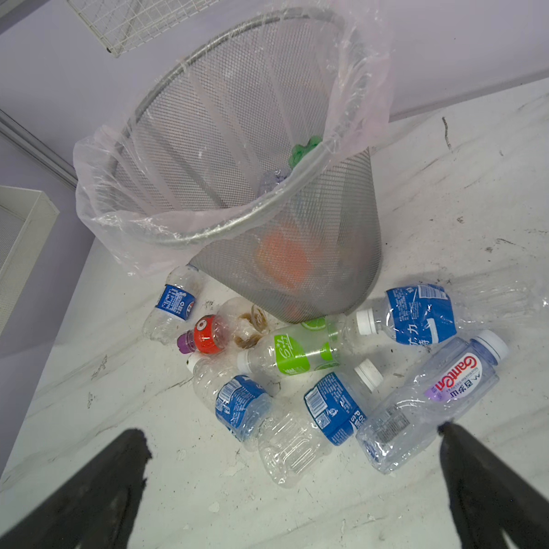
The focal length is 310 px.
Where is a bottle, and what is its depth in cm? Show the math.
Position in the image: (456, 376)
Endpoints: (368, 456), (499, 337)
Span in the image = sqrt((499 - 368)^2 + (456 - 337)^2) = 177 px
Physical span ≈ 18.3 cm
Depth = focal length * physical span / span in the image = 310 * 18.3 / 177 = 32.1 cm
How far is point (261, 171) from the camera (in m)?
0.47
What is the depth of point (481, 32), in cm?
47.3
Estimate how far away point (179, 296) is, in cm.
52.6
